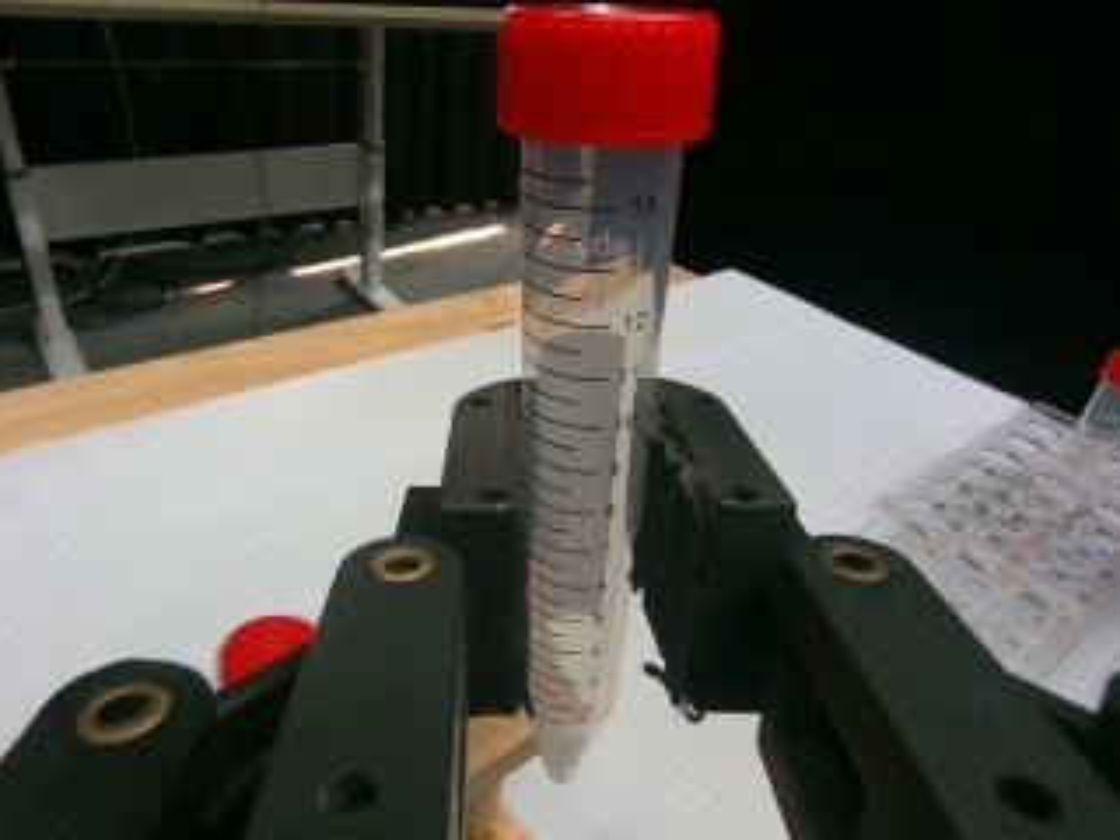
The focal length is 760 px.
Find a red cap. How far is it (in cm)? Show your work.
Position in the image: (607, 75)
Edges: (498, 75), (712, 75)
Span in pixels = 712 - 498 = 214 px
Real span ≈ 1.8 cm
Distance = focal length * real span / span in pixels = 760 * 1.8 / 214 = 6.4 cm
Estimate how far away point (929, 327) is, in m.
1.10
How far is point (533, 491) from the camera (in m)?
0.09
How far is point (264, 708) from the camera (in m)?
0.07
